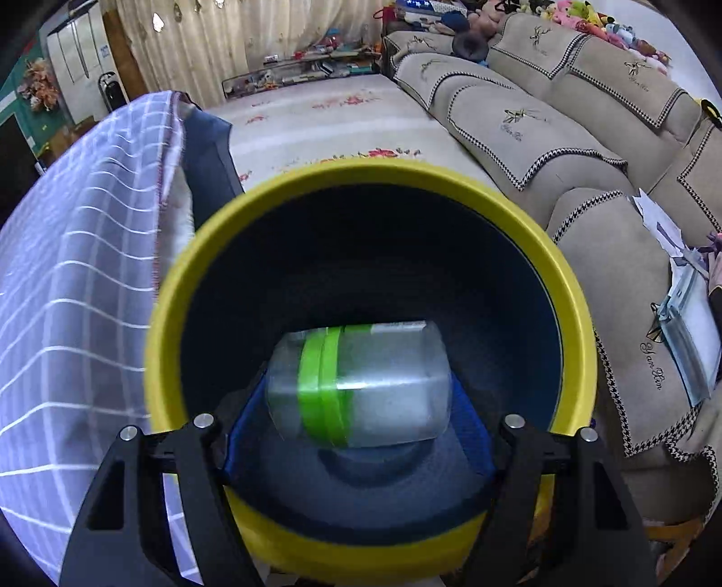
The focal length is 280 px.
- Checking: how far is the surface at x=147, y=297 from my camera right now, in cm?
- 13.7 cm
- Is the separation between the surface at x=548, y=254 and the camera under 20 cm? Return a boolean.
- true
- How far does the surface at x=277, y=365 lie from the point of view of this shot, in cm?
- 10.1 cm
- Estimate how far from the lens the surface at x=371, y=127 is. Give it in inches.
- 44.1 in
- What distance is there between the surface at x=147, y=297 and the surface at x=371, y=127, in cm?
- 127.1 cm
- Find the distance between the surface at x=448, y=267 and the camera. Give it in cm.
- 19.1 cm
